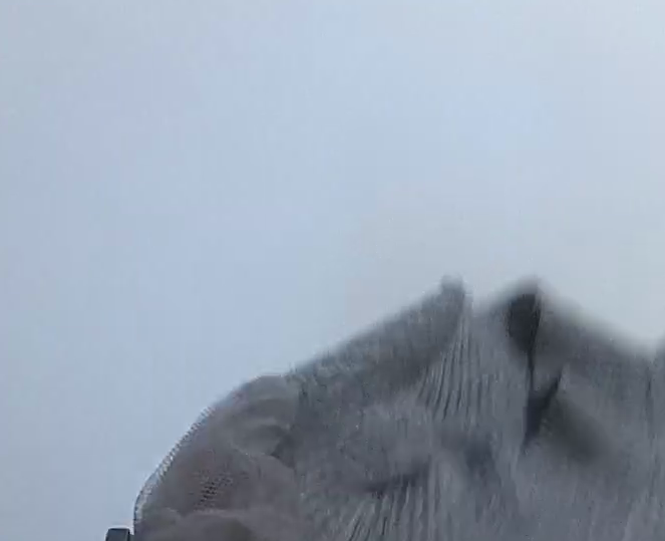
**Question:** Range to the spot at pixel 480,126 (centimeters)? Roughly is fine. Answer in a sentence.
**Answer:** Its depth is about 54 cm.

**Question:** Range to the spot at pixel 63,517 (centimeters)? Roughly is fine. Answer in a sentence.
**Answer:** Its depth is about 47 cm.

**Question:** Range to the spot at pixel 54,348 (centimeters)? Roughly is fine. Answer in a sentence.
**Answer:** Its depth is about 47 cm.

